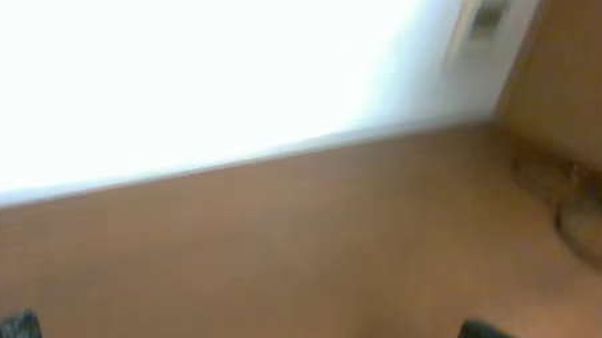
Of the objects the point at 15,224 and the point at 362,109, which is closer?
the point at 15,224

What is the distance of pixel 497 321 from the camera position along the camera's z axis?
0.48 metres

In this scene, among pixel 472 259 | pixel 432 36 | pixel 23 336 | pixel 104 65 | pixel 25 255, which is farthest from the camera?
pixel 432 36

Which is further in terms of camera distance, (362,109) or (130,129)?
(362,109)

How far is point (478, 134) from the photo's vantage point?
2.933 feet

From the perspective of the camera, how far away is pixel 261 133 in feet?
2.40

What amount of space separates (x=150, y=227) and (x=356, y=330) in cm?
26.5

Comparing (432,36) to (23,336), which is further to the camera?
(432,36)

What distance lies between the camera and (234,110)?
0.68 m

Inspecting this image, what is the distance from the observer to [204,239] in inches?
19.97

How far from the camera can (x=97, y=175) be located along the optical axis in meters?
0.60

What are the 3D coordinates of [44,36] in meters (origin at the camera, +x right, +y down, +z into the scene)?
(-0.296, -0.154, 0.473)

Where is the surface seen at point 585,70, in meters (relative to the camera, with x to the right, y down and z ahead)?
(0.562, -0.194, 0.920)

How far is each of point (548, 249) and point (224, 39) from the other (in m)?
0.53

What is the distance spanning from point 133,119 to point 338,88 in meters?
0.36

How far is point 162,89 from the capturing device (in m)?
0.59

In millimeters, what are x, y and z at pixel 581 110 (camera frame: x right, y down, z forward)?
(565, -117, 934)

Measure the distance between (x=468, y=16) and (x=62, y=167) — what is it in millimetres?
766

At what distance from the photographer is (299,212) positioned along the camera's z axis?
582 mm

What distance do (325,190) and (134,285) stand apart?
0.31m

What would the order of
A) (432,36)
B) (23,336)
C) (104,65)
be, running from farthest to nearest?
1. (432,36)
2. (104,65)
3. (23,336)

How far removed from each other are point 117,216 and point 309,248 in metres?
0.24

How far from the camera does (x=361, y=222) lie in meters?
0.59
